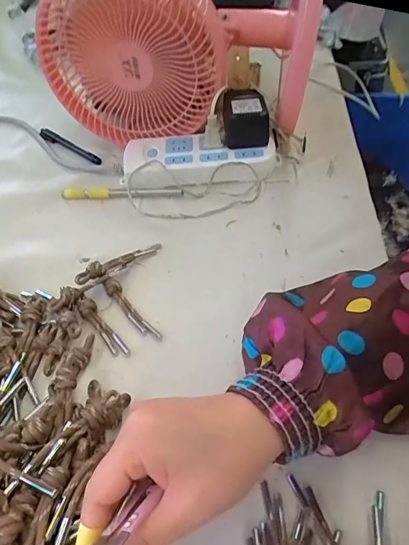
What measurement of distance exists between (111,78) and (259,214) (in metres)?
0.25

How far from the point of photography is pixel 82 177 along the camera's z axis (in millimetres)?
535

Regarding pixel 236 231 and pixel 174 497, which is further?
pixel 236 231

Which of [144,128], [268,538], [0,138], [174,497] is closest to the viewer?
[174,497]

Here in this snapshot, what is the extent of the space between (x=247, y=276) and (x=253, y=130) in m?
0.20

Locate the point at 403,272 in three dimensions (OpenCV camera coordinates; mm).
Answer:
(144, 0, 295)

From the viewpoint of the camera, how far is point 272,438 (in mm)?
220

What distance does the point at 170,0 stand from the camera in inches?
16.66

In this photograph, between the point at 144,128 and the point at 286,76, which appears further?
the point at 286,76

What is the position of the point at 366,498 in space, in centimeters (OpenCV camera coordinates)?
(10.8, 15.0, 27.1)

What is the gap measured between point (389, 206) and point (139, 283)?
0.99 meters

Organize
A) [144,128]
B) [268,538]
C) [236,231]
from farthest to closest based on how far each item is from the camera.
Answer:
[144,128] > [236,231] > [268,538]

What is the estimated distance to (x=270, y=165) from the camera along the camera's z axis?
493 mm

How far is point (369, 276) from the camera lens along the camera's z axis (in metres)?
0.30

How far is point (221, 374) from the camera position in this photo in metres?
0.34

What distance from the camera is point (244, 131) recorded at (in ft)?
1.61

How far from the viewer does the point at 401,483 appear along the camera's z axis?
274 mm

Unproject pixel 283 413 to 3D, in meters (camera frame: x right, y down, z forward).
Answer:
(0.043, 0.077, 0.224)

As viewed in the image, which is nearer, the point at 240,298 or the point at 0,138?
the point at 240,298

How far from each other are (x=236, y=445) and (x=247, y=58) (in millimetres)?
597

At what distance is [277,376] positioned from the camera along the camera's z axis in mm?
240

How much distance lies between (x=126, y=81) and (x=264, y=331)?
1.271ft

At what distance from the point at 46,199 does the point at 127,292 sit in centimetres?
20.5
